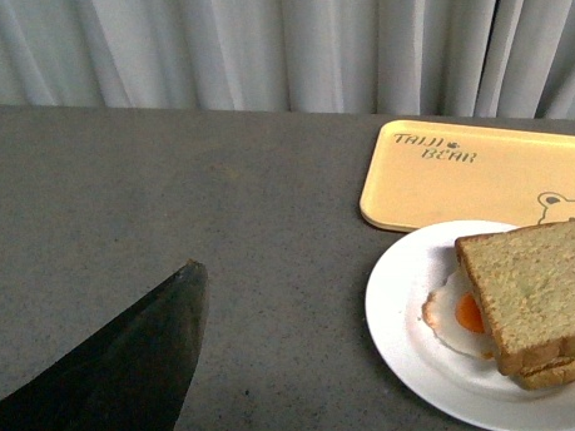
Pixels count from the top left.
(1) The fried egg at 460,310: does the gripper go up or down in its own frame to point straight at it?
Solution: down
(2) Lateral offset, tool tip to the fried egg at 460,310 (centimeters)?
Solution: 6.9 right
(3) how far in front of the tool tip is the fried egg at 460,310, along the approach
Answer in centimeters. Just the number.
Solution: 20.6
